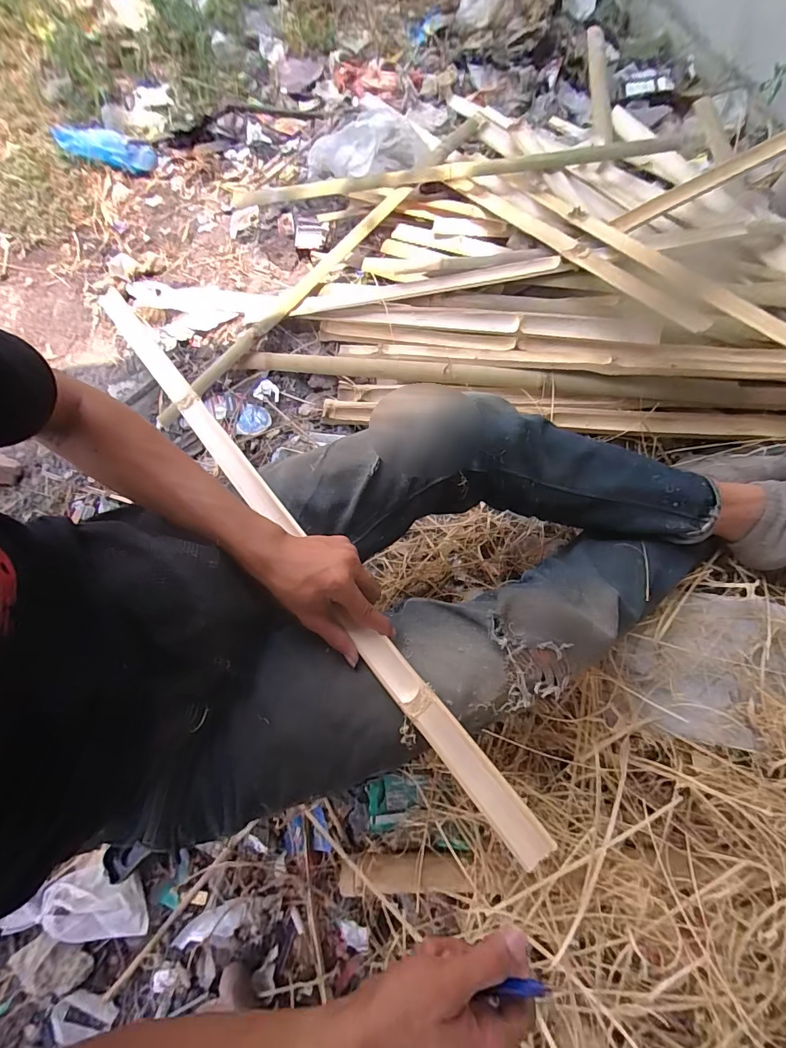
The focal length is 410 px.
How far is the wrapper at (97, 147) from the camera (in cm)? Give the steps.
Edge pixels: (50, 129), (157, 164)
Physical size ≈ 27.7 cm
Apparent size = √((157 − 50)² + (164 − 129)²) = 113 px
Distance = focal length × physical size ÷ apparent size = 410 × 27.7 ÷ 113 = 100.5 cm
